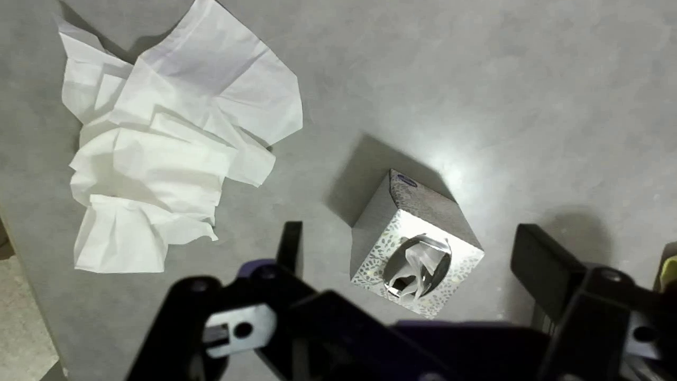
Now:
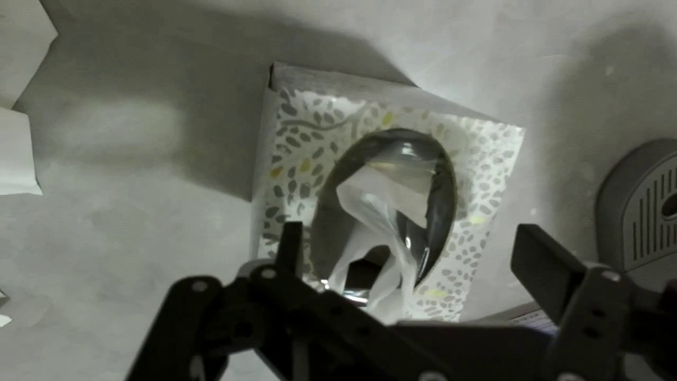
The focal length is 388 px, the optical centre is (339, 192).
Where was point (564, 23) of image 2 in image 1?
[544, 199]
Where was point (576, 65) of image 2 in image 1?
[546, 222]
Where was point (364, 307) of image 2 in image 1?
[396, 298]
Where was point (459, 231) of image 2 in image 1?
[445, 281]
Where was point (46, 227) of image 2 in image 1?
[250, 202]
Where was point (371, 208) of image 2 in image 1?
[415, 260]
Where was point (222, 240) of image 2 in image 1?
[327, 240]
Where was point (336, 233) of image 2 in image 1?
[397, 263]
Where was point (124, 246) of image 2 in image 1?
[279, 224]
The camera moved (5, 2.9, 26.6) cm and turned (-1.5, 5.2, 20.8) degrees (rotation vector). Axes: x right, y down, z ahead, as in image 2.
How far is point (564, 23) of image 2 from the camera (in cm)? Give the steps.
Match in image 1: (544, 199)
Lens distortion: small
Without the rotation = (544, 199) rotated by (1.5, -5.2, -20.8) degrees = (490, 125)
Disparity in y = 125 - 23 = 102 px
Pixels from centre = 125 - 192 = -67 px
Depth = (focal length * move down - pixels from centre * move ahead) / disparity = (388 * 2.9 - (-67) * 26.6) / 102 = (1125.2 - (-1782.2)) / 102 = 2907.4 / 102 = 28.5 cm
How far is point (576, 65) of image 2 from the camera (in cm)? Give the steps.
Match in image 1: (546, 222)
Lens distortion: small
Without the rotation = (546, 222) rotated by (1.5, -5.2, -20.8) degrees = (499, 145)
Disparity in y = 145 - 65 = 80 px
Pixels from centre = 145 - 192 = -47 px
Depth = (focal length * move down - pixels from centre * move ahead) / disparity = (388 * 2.9 - (-47) * 26.6) / 80 = (1125.2 - (-1250.2)) / 80 = 2375.4 / 80 = 29.7 cm
